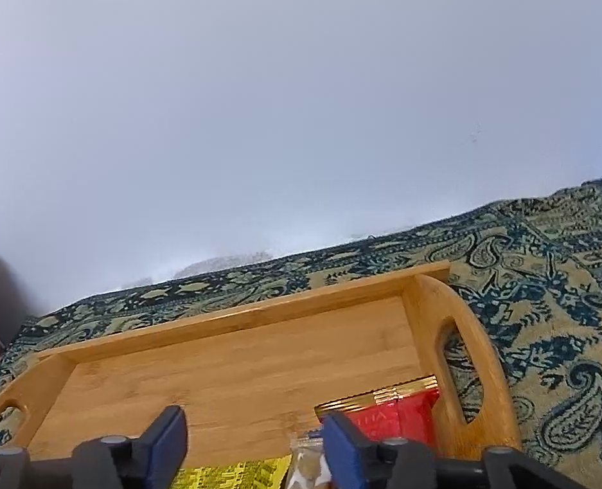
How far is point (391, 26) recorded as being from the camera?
1.629 ft

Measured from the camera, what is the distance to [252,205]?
1.919 feet

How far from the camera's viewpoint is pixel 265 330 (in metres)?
0.372

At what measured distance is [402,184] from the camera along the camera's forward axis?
1.866 ft

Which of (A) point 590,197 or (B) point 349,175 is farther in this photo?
(B) point 349,175

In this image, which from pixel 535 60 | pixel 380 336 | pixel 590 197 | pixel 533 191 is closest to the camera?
pixel 380 336

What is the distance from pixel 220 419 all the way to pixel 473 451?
0.164 metres

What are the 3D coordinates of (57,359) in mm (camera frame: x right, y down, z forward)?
(-225, 103, 394)

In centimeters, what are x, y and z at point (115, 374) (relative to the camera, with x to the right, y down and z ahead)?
(-15.6, 10.8, 37.3)

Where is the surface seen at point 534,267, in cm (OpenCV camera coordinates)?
(19.6, 1.5, 36.9)

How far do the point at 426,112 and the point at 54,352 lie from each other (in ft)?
1.560

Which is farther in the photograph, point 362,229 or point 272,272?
point 362,229

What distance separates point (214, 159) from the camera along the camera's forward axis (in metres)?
0.562

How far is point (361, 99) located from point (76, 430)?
1.459 ft

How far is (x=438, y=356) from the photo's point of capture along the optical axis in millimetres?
278

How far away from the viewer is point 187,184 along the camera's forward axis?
57.5 cm

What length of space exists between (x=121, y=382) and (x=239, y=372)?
106mm

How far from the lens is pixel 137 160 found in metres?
0.564

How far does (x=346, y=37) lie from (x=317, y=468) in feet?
1.472

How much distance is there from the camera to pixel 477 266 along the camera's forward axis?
398 millimetres

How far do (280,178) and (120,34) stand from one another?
26.1 cm

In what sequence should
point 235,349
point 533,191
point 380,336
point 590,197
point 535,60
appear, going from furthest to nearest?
1. point 533,191
2. point 535,60
3. point 590,197
4. point 235,349
5. point 380,336

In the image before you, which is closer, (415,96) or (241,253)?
(415,96)
